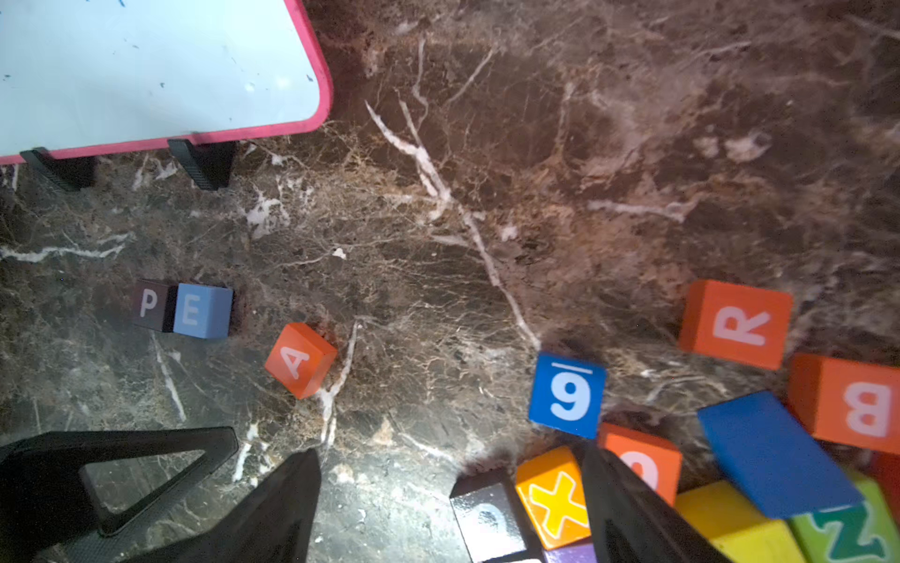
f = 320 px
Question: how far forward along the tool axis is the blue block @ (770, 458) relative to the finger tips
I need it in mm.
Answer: 20 mm

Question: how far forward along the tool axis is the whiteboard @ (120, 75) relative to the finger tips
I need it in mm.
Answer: 138 mm

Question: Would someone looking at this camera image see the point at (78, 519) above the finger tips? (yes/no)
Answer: No

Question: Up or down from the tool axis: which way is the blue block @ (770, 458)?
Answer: Down

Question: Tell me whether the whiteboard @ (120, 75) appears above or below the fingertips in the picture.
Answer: Above

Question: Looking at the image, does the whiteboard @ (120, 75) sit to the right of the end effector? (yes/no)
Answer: No

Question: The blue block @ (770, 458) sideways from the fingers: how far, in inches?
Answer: 4.9 in right

